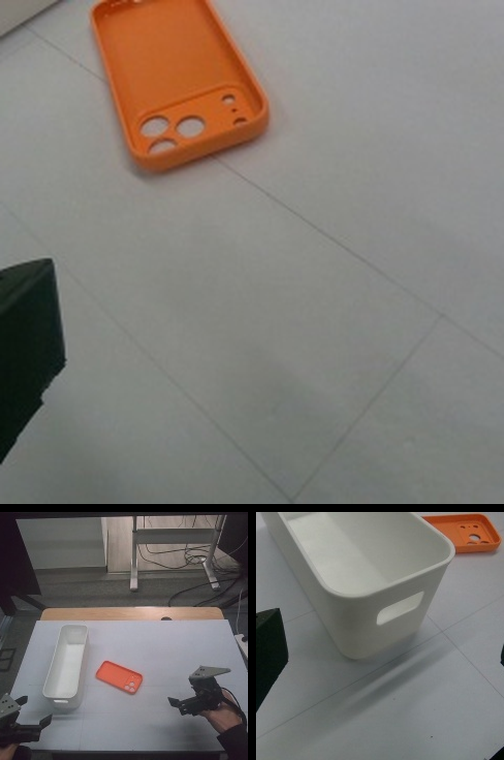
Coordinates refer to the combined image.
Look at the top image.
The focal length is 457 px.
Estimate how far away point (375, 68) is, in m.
0.254
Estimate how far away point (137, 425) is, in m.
0.178
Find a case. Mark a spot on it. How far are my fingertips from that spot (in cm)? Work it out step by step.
Where the fingertips would meet: at (278, 286), depth ~ 11.2 cm
Case: at (177, 81), depth ~ 26.6 cm
Ahead = object depth - fingertip depth = 26.6 - 11.2 = 15.4 cm
Right of the fingertips ~ -4.7 cm
Down from the fingertips ~ -10.9 cm
Distance = sqrt(ahead**2 + right**2 + down**2) = sqrt(15.4**2 + (-4.7)**2 + (-10.9)**2) = 19.4 cm
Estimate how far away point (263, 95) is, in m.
0.237
